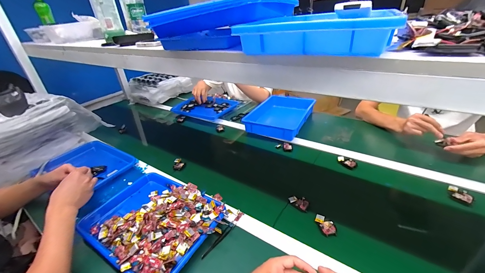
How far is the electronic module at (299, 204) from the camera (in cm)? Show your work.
Edges: (289, 197), (307, 207)
True size ≈ 6.0 cm
Apparent size = √((307 − 289)² + (207 − 197)²) = 21 px
Focal length ≈ 220 px
Depth = focal length × true size / apparent size = 220 × 6.0 / 21 = 62.9 cm
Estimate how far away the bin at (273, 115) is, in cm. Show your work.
Edges: (242, 118), (307, 118)
True size ≈ 32.1 cm
Apparent size = 307 − 242 = 65 px
Depth = focal length × true size / apparent size = 220 × 32.1 / 65 = 108.6 cm
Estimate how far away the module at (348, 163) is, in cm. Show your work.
Edges: (337, 157), (357, 166)
True size ≈ 7.6 cm
Apparent size = √((357 − 337)² + (166 − 157)²) = 22 px
Depth = focal length × true size / apparent size = 220 × 7.6 / 22 = 76.0 cm
